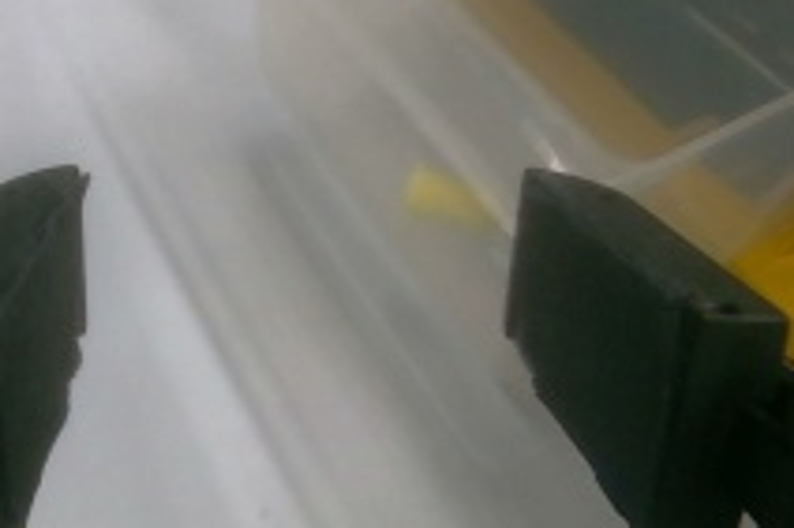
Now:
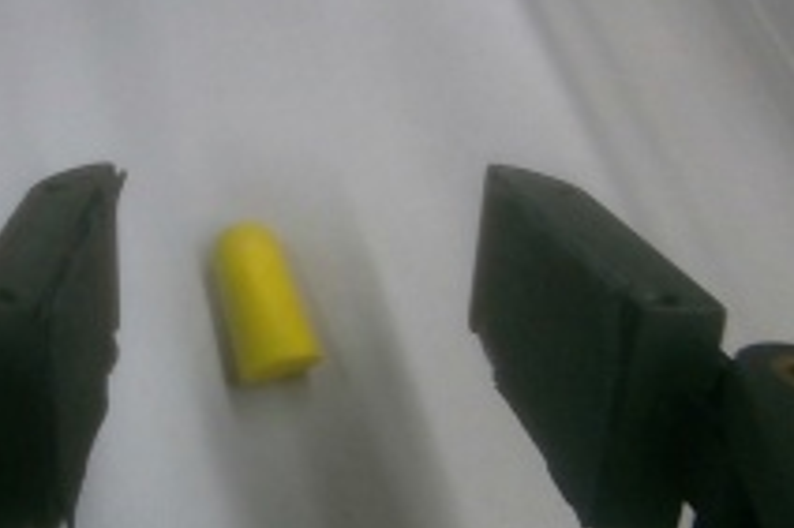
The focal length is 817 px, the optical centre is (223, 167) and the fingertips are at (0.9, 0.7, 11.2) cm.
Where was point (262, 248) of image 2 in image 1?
out of view
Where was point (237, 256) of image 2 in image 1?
out of view
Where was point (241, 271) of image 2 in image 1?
out of view
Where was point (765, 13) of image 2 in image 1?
[388, 328]
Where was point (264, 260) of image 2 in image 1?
out of view
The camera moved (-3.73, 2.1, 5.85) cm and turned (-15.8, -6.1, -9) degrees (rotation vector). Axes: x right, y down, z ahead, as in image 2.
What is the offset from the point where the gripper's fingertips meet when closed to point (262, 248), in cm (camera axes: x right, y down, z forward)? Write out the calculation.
Same point in image 1: out of view, so can't triangulate
Depth by eye ≈ 12.8 cm
Right of the camera = (x − centre x) × depth / focal length = (262 − 223) × 12.8 / 817 = 0.6 cm
Down from the camera = (y − centre y) × depth / focal length = (248 − 167) × 12.8 / 817 = 1.3 cm
From the fingertips = (right, down, depth) − fingertips = (0.6, 1.3, 12.8) − (0.9, 0.7, 11.2) = (-0.3, 0.6, 1.6) cm
Between the fingers? maybe
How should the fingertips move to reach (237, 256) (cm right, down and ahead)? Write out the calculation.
Same point in image 1: out of view, so can't triangulate
Depth by eye ≈ 12.7 cm
Right of the camera = (x − centre x) × depth / focal length = (237 − 223) × 12.7 / 817 = 0.2 cm
Down from the camera = (y − centre y) × depth / focal length = (256 − 167) × 12.7 / 817 = 1.4 cm
From the fingertips = (right, down, depth) − fingertips = (0.2, 1.4, 12.7) − (0.9, 0.7, 11.2) = (-0.7, 0.7, 1.5) cm
Between the fingers? maybe
